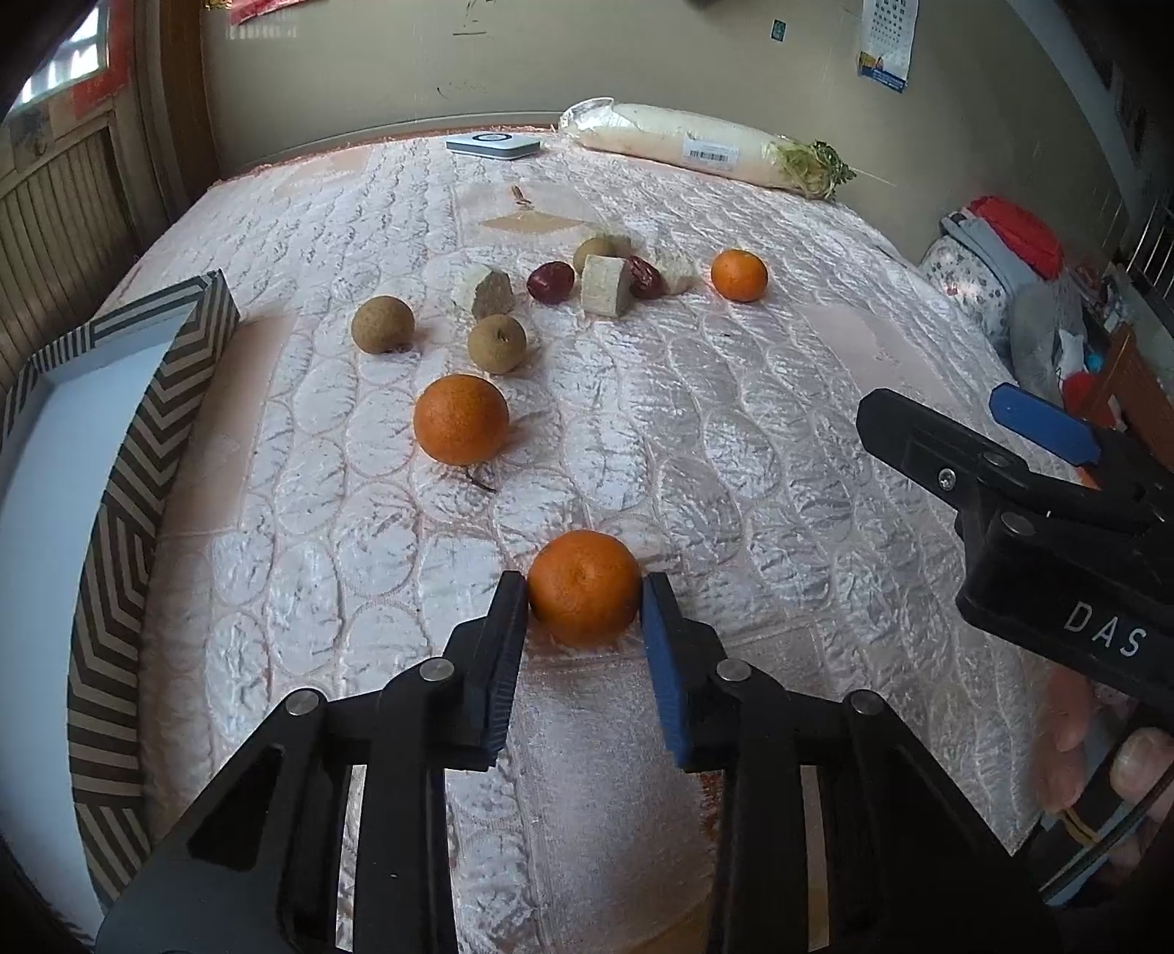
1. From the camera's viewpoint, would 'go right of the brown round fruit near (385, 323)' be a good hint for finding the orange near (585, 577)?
Yes
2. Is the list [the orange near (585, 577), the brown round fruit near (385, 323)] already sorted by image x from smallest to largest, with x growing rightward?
No
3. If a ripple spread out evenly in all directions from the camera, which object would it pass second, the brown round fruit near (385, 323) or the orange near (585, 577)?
The brown round fruit
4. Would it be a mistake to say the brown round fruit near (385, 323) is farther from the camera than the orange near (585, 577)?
No
